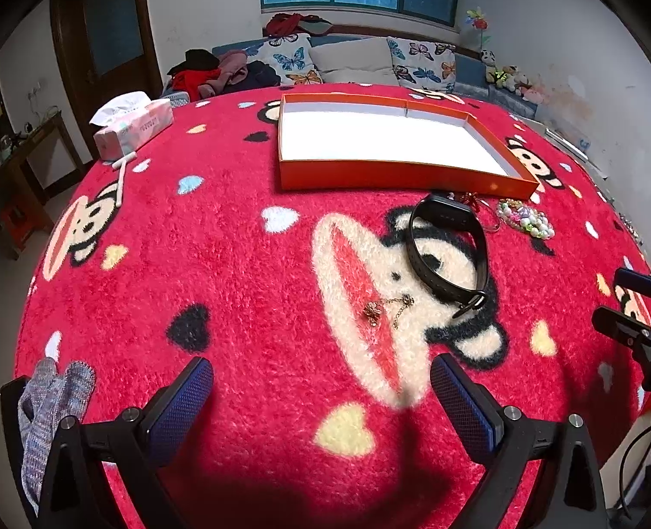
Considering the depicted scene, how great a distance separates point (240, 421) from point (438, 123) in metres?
0.445

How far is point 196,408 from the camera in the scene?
0.090 m

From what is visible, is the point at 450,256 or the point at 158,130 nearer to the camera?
the point at 450,256

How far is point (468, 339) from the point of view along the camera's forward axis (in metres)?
0.146

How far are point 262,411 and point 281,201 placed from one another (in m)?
0.162

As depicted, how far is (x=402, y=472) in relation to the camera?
3.94 inches

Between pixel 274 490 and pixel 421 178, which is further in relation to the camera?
pixel 421 178

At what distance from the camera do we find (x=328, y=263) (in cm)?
17.8

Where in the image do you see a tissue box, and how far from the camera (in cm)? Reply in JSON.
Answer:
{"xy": [134, 125], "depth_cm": 27.5}

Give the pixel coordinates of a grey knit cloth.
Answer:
(48,411)

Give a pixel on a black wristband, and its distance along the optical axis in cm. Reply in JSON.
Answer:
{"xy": [446, 248], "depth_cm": 19.0}

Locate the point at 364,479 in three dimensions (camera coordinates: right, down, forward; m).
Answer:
(0.020, 0.107, 0.099)

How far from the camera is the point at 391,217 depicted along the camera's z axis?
207 millimetres

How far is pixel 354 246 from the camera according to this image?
188mm

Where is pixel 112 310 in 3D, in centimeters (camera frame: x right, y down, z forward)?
(-16.3, 3.2, 15.1)

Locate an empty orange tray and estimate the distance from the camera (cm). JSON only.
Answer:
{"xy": [390, 181], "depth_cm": 22.5}

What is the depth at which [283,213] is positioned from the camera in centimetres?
20.7

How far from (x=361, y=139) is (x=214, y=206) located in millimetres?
182

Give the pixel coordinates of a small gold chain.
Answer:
(372,311)

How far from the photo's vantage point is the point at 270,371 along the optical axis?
0.439 feet

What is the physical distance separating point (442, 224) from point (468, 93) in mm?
2362

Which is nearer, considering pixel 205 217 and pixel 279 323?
pixel 279 323
